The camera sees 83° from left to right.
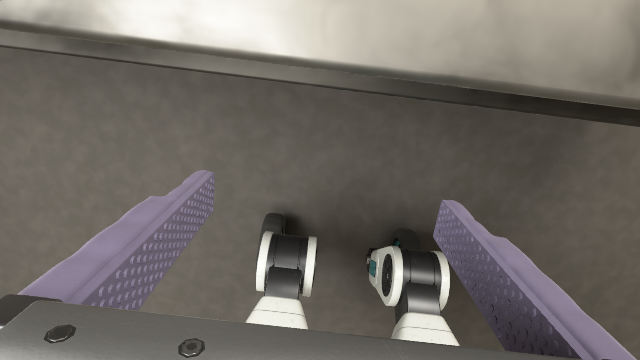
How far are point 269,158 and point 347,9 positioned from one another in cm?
87.5

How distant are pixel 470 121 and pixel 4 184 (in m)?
1.448

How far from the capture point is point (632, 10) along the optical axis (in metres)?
0.238

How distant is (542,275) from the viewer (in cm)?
13.3

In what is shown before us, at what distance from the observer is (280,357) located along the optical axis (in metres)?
0.067

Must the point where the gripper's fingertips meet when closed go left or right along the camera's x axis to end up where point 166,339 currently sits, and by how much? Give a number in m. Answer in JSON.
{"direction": "left", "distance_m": 0.033}

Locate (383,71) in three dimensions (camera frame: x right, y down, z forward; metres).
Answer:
(0.045, -0.076, 0.254)

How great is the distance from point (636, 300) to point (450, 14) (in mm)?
1482

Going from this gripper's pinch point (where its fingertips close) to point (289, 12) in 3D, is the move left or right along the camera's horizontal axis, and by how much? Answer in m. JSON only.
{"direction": "left", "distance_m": 0.024}

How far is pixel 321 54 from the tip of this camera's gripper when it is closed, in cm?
11.0

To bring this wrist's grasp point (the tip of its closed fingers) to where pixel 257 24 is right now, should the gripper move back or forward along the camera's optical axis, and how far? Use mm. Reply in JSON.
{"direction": "forward", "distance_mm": 37}

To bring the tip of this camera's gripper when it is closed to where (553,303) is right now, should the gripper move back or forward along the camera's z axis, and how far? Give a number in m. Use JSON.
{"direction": "back", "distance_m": 0.092}

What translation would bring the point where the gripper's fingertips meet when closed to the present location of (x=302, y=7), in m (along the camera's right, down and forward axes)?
(-0.015, -0.130, 0.034)

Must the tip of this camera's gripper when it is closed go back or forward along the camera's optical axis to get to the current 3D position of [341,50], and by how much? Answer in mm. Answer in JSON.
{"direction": "forward", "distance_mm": 41}

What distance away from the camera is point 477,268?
0.153m

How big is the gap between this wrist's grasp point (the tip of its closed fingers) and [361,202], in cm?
93.7

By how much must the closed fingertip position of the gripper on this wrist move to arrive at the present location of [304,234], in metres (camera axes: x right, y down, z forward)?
(-0.054, 0.162, 0.963)

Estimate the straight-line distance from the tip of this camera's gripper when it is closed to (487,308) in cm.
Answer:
9.7

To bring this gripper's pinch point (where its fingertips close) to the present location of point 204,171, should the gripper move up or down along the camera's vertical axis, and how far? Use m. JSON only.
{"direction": "up", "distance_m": 0.019}

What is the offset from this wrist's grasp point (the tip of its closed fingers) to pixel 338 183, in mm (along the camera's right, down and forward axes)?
(53, -4, 909)
